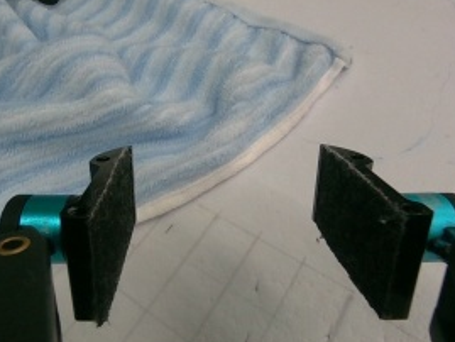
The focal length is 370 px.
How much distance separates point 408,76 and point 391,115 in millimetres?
35

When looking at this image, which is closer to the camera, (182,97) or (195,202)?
(195,202)

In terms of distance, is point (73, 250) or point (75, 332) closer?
point (73, 250)

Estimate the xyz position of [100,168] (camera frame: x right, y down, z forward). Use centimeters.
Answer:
(-3.2, -0.1, 8.9)

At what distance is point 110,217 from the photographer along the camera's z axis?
0.081 m

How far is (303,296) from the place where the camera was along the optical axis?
139 millimetres

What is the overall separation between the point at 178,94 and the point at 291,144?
0.069m

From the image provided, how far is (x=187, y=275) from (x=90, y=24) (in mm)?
188

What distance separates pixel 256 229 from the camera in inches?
6.09

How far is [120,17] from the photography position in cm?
24.9

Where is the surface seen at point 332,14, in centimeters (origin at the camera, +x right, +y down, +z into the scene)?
(6.9, -10.5, 25.0)

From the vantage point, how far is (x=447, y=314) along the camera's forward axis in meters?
0.072

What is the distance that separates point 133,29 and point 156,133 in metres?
0.100

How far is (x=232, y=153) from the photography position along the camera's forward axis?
0.178 m

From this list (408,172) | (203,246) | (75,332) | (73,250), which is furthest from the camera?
(408,172)

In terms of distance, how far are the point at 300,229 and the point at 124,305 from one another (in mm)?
75

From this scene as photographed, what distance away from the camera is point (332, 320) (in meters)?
0.134

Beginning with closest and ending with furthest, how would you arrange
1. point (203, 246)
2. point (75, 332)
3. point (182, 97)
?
point (75, 332) → point (203, 246) → point (182, 97)

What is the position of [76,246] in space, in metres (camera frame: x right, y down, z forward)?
(-0.030, 0.015, 0.070)

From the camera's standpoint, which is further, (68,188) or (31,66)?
(31,66)

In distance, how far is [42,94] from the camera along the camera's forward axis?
189 mm

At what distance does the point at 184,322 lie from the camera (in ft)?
0.432

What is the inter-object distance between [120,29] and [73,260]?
209mm
